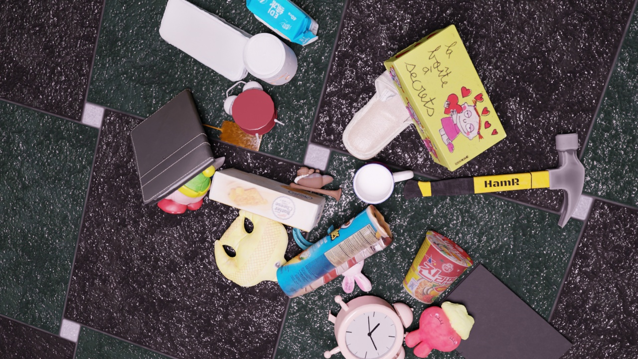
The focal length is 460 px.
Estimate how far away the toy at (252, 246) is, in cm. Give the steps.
Opposite edges: (245, 210), (245, 287)
True span ≈ 15.6 cm
Apparent span = 287 - 210 = 77 px
Depth = focal length * true span / apparent span = 460 * 15.6 / 77 = 93.2 cm
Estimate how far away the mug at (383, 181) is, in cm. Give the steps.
Opposite edges: (353, 177), (413, 177)
True span ≈ 11.3 cm
Apparent span = 413 - 353 = 60 px
Depth = focal length * true span / apparent span = 460 * 11.3 / 60 = 86.6 cm
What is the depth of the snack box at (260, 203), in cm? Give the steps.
Opposite edges: (212, 180), (320, 216)
True span ≈ 22.4 cm
Apparent span = sqrt((320 - 212)^2 + (216 - 180)^2) = 114 px
Depth = focal length * true span / apparent span = 460 * 22.4 / 114 = 90.4 cm
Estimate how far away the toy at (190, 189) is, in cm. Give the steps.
Opposite edges: (159, 207), (225, 157)
True span ≈ 16.4 cm
Apparent span = sqrt((225 - 159)^2 + (207 - 157)^2) = 83 px
Depth = focal length * true span / apparent span = 460 * 16.4 / 83 = 90.9 cm
